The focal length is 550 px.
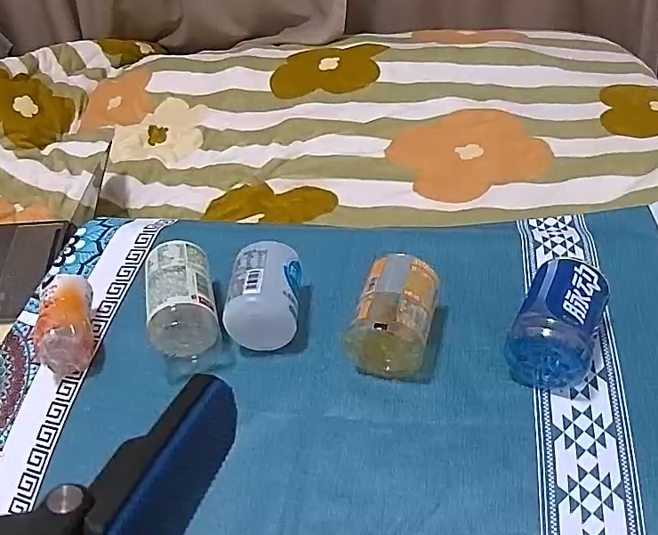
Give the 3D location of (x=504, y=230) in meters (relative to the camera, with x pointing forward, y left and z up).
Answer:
(0.519, -0.172, 0.036)

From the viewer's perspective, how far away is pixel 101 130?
1.240 meters

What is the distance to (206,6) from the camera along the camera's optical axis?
146.5 centimetres

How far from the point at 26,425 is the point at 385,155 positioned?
2.431ft

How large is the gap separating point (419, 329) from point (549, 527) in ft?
0.556

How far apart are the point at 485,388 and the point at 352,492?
0.128 m

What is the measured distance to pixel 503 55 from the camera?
1164 millimetres

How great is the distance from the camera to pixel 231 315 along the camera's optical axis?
1.422ft

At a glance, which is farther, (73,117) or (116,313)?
(73,117)

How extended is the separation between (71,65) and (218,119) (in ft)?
2.196

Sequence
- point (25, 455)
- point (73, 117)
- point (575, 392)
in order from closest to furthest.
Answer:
point (575, 392)
point (25, 455)
point (73, 117)

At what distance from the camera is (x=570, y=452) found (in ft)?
1.122

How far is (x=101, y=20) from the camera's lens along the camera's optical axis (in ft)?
4.993

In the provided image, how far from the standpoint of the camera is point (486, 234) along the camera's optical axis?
517mm

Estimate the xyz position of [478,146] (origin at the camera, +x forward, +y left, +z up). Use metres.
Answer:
(0.936, -0.265, 0.217)

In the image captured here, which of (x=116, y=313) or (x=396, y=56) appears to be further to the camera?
(x=396, y=56)

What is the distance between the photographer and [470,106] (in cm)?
103.0

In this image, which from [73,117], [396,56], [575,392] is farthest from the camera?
[73,117]

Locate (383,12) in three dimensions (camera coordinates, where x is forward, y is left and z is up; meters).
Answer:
(1.447, -0.132, 0.728)

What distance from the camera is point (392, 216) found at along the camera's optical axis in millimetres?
849

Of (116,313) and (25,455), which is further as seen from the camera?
(116,313)

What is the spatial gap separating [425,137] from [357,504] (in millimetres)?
764

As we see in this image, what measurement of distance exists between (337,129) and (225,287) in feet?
1.973
